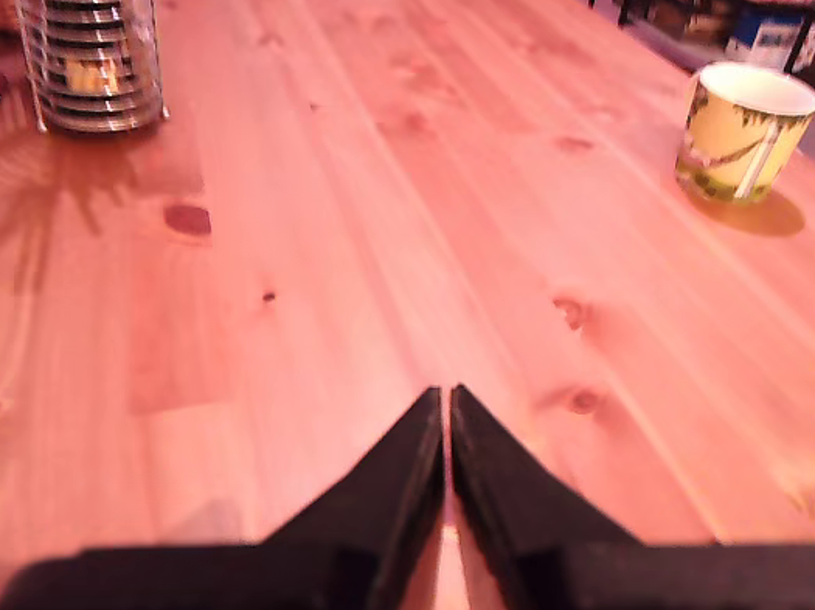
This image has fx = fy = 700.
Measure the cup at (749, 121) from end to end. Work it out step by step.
Real size ≈ 10.7 cm
Opposite edges: (733, 200), (761, 68)
Size in pixels = sqrt((761 - 733)^2 + (200 - 68)^2) = 135 px
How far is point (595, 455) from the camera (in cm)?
32.8
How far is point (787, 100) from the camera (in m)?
0.526
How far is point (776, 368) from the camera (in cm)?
39.0
